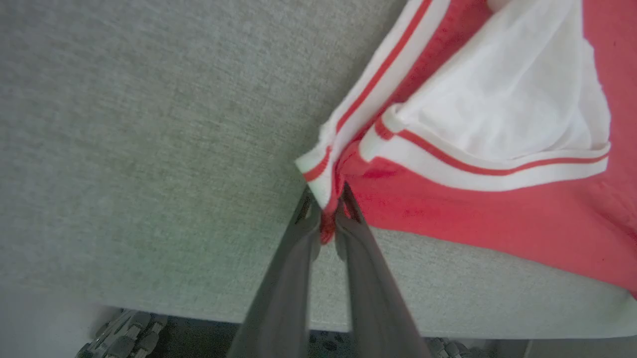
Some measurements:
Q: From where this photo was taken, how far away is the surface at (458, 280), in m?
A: That's 0.147 meters.
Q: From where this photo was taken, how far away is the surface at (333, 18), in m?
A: That's 0.094 meters.
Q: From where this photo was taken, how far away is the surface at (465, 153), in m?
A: That's 0.112 meters.
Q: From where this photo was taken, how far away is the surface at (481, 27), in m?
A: That's 0.100 meters.
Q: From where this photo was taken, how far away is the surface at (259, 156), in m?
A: That's 0.099 meters.
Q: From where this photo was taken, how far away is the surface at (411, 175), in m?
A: That's 0.111 meters.
